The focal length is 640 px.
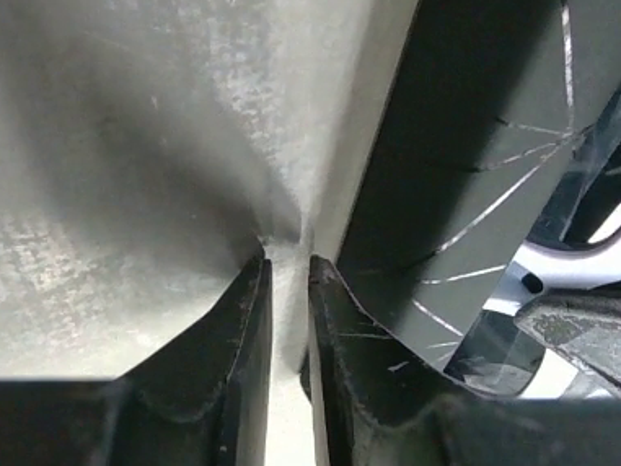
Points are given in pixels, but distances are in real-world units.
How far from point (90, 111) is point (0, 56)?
0.054 ft

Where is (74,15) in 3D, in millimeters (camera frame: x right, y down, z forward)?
(-32, -29, 83)

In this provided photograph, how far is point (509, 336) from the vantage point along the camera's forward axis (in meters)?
0.170

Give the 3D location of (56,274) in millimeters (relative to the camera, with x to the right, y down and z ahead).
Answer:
(-47, 8, 117)

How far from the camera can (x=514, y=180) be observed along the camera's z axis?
0.116m

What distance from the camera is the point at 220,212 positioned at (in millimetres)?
129

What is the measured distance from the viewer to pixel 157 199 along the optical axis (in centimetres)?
11.6

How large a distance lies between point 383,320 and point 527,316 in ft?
0.111

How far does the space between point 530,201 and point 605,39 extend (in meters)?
0.035

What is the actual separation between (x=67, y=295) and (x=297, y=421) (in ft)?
0.434

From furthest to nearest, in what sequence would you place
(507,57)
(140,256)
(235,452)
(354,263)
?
1. (354,263)
2. (140,256)
3. (507,57)
4. (235,452)

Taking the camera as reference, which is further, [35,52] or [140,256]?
[140,256]

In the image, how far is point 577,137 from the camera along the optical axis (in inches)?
4.37

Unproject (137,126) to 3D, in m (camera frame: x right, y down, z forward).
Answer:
(-0.028, -0.017, 0.102)

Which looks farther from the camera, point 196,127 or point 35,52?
point 196,127

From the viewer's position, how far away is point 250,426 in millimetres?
87

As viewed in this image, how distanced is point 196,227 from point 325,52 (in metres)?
0.043

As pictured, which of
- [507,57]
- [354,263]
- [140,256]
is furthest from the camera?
[354,263]

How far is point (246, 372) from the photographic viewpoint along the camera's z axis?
0.280 ft

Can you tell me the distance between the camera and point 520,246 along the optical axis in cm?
14.3

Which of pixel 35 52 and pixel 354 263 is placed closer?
pixel 35 52

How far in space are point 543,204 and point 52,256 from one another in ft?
0.302

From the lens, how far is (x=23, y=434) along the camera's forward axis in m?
0.033
